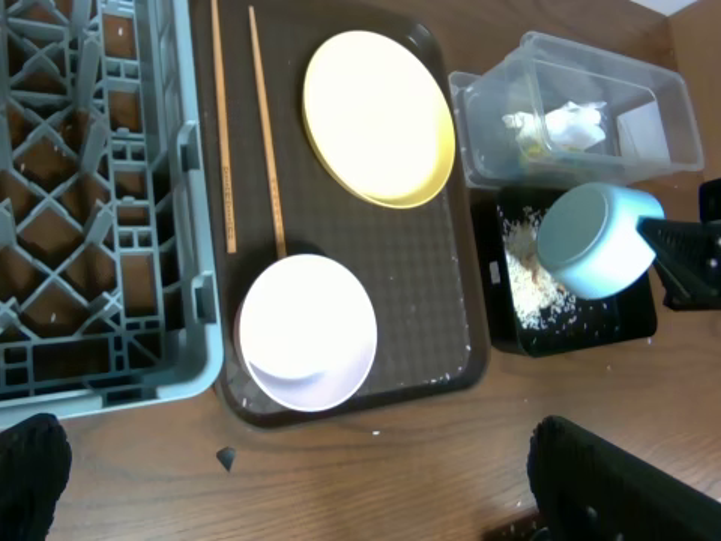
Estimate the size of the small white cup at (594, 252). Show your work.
Physical size ~ 11.0 cm
Edges: (584, 298), (609, 184)
Apparent size = sqrt((609 - 584)**2 + (298 - 184)**2) = 117 px
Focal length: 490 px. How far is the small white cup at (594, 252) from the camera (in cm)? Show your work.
Distance = focal length * physical size / apparent size = 490 * 11.0 / 117 = 46.1 cm
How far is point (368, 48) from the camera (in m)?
0.50
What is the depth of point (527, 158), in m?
0.51
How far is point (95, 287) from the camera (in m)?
0.35
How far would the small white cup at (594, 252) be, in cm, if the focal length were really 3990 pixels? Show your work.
Distance = focal length * physical size / apparent size = 3990 * 11.0 / 117 = 375.1 cm
